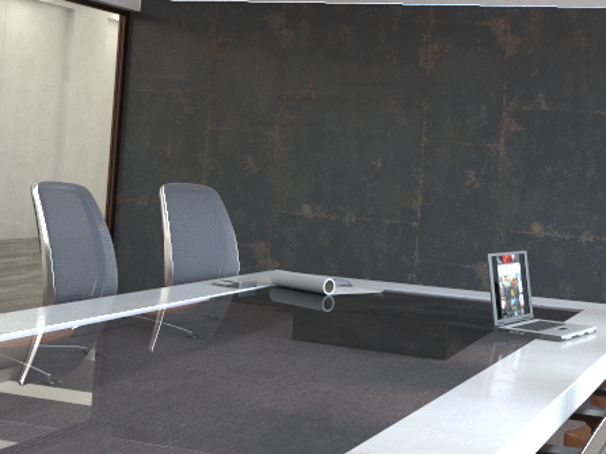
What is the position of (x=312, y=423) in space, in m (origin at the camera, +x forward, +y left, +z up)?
(2.71, -0.02, -0.43)

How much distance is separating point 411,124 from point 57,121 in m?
2.67

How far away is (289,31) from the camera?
30.7ft

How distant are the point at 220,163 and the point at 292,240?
2.84ft

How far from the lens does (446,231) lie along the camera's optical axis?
29.3ft

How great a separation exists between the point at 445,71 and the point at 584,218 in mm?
1499

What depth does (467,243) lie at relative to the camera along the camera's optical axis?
29.1ft

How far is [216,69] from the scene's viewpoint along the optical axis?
9.60m

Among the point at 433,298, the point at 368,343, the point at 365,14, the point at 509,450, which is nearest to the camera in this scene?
the point at 509,450

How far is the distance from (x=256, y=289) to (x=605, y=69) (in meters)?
4.17

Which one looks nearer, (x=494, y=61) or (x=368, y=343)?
(x=368, y=343)

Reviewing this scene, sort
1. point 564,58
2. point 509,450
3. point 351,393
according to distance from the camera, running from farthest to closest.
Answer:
1. point 564,58
2. point 351,393
3. point 509,450

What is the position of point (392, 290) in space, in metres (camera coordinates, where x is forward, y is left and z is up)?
(5.57, -0.41, -0.29)

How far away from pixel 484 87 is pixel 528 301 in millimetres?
4398

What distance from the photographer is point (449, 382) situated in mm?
3308

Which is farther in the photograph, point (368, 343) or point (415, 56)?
point (415, 56)

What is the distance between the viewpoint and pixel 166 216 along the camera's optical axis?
228 inches

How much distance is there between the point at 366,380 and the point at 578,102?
5691mm

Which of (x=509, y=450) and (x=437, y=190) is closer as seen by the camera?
(x=509, y=450)

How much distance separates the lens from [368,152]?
9133mm

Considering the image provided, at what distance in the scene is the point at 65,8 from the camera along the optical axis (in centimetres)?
908

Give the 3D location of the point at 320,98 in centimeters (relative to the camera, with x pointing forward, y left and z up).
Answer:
(927, -14, 100)

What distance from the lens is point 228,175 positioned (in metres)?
9.58
